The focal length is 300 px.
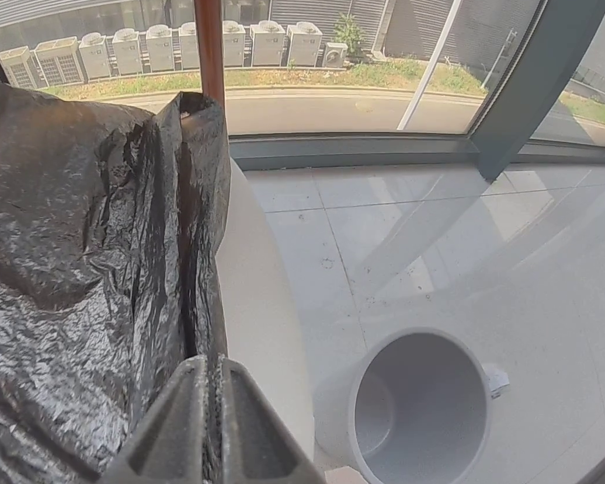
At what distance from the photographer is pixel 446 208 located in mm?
929

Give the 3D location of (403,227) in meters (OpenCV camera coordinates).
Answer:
(0.275, -0.036, 0.849)

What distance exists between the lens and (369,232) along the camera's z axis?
2.670 ft

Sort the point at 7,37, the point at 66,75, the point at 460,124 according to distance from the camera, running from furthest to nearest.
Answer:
the point at 460,124 > the point at 66,75 > the point at 7,37

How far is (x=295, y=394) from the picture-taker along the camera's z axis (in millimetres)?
184

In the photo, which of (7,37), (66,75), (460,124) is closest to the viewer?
(7,37)

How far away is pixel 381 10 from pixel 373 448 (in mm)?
922

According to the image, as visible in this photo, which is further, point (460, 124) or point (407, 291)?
point (460, 124)

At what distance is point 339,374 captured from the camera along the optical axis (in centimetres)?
61.4

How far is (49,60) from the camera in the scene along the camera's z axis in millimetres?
445

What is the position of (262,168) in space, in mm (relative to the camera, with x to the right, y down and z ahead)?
(-106, -204, 831)

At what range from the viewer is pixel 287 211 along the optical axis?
2.577 feet

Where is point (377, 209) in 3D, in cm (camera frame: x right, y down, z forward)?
(20.8, -8.7, 86.1)

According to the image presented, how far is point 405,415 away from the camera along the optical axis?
55.9cm

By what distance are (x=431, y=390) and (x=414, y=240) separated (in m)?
0.419

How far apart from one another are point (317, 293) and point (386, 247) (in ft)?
0.758

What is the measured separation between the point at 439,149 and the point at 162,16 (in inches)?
35.77

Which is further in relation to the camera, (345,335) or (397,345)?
(345,335)

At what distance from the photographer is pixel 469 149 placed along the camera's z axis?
1.041 meters

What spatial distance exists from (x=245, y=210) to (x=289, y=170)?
0.638 meters

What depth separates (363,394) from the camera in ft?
1.963

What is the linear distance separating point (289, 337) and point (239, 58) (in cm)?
66.4

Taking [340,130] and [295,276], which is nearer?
[295,276]
